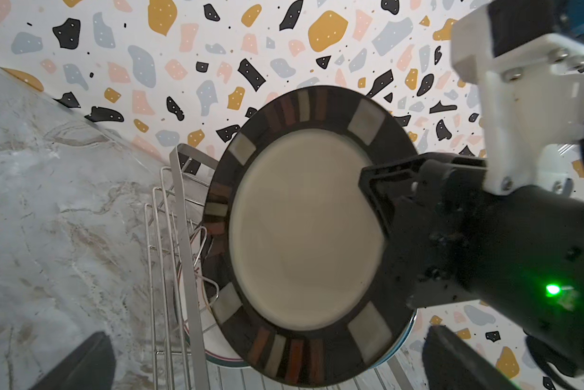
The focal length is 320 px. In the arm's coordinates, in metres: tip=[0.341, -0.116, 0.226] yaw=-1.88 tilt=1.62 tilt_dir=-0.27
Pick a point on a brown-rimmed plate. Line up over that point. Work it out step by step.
Brown-rimmed plate: at (300, 233)
Spot straight below the gripper: below the picture
Error right in the picture ≈ 0.074 m
Error up in the picture ≈ 0.170 m
Picture right, in the arm's axes = (cos(yaw), sin(yaw)) = (cos(-1.88), sin(-1.88)) = (-0.304, -0.953)
Picture up, in the arm's axes = (-sin(yaw), cos(yaw)) = (0.953, -0.304)
Move = error right × picture right + error up × picture up = 0.074 × (-0.304, -0.953) + 0.170 × (0.953, -0.304) = (0.140, -0.122) m
Target = tip + move = (0.341, -0.116) + (0.140, -0.122) = (0.481, -0.238) m
Distance to move = √(0.140² + (-0.122)²) = 0.186 m
Lined up to begin with (within 0.02 m)? 0.186 ≥ 0.02, so no
